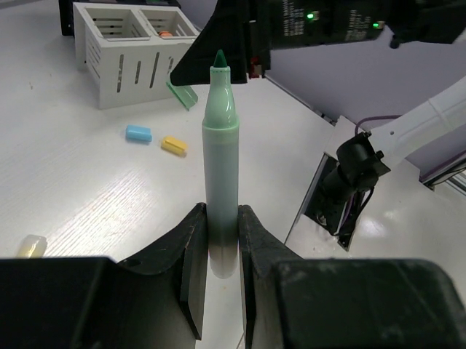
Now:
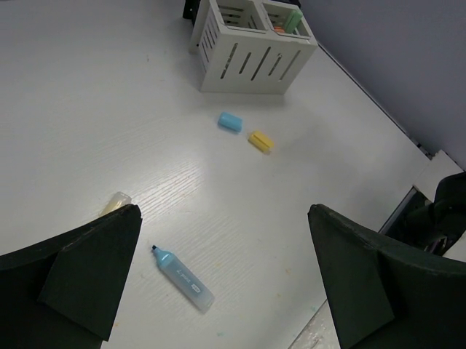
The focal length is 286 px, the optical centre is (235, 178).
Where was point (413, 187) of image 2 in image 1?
[325, 153]
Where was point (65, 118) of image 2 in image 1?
out of view
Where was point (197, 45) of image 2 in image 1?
[85, 62]
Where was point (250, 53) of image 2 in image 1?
[139, 62]
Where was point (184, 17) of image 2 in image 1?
[64, 34]
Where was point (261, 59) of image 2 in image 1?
[153, 66]
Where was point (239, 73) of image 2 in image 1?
[135, 83]
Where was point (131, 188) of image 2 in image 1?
[43, 227]
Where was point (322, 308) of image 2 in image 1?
hidden
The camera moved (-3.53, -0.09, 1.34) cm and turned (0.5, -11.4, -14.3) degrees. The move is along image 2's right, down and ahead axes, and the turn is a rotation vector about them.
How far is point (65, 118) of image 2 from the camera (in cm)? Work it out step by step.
Match in image 1: out of view, so can't triangulate
Estimated depth ≈ 40.7 cm
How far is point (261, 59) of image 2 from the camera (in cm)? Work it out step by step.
Match in image 1: (153, 66)
Lens distortion: small
Corrected for the turn = (153, 66) rotated by (-0.5, 11.4, 14.3) degrees = (240, 62)
Disparity in x = 240 - 261 = -21 px
Pixels from centre = 240 - 235 = 5 px
Depth = (focal length * move right - pixels from centre * move ahead) / disparity = (286 * (-3.53) - 5 * 1.34) / (-21) = (-1009.58 - 6.7) / (-21) = -1016.28 / (-21) = 48.4 cm
